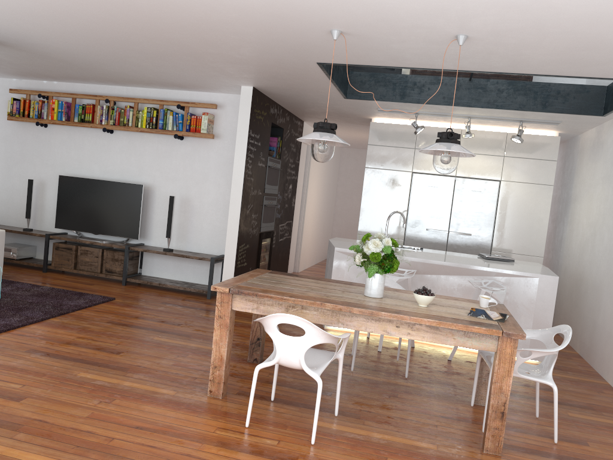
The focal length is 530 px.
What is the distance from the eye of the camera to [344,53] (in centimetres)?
416

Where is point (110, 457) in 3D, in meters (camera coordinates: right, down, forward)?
(-0.96, 1.11, 2.59)

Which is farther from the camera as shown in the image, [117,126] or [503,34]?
[117,126]

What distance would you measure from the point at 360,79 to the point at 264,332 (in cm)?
318

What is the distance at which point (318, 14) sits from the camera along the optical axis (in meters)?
3.34

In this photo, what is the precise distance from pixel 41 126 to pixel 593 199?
6.93m

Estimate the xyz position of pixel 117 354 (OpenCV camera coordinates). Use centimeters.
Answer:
(-145, 95, 408)

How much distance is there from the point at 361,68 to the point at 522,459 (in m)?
4.19

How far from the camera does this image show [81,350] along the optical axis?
161 inches

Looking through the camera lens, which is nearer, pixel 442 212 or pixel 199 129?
pixel 199 129

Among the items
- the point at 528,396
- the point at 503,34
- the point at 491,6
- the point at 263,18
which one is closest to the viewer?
the point at 491,6

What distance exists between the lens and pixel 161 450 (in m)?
2.71

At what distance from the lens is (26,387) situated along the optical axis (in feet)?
10.8

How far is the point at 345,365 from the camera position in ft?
14.5

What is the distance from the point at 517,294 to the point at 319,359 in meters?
2.66

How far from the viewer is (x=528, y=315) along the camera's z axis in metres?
5.02

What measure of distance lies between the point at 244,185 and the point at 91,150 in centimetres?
243

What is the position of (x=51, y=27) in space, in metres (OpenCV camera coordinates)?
(-2.10, -1.66, 4.37)

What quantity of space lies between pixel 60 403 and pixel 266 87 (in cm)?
393

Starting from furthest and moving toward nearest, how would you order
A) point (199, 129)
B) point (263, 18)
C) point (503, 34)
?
1. point (199, 129)
2. point (263, 18)
3. point (503, 34)

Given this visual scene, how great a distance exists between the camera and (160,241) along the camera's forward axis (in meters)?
6.89

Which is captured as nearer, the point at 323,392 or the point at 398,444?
the point at 398,444

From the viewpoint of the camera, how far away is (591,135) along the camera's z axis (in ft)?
20.5
